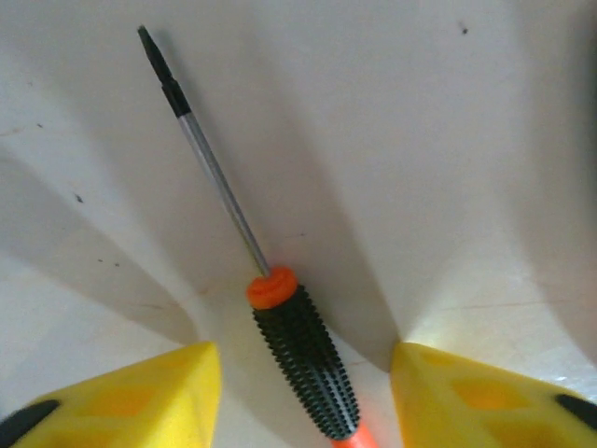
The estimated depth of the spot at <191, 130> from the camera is 67 millimetres.
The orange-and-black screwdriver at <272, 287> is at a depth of 78 millimetres.
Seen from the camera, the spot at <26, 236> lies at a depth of 80 millimetres.
